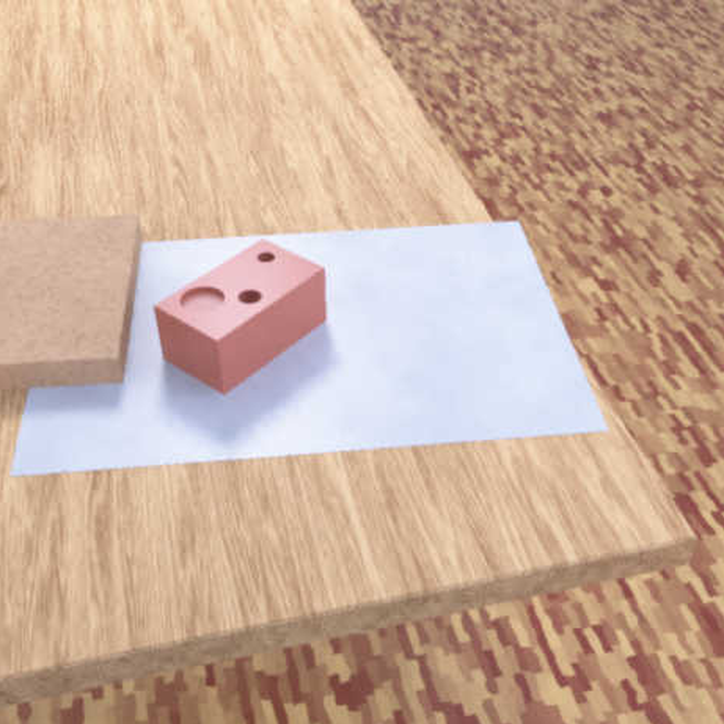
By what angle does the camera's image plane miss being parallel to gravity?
40°.
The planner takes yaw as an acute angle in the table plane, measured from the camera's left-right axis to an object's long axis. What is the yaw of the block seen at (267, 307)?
51°.
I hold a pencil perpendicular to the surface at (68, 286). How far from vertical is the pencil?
0°.
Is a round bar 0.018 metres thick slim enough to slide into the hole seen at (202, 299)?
Yes.
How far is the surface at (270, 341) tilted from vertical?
0°.
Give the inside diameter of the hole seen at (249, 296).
0.018 metres.
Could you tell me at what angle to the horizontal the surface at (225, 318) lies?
1°.
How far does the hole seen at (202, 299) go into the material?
0.005 metres.
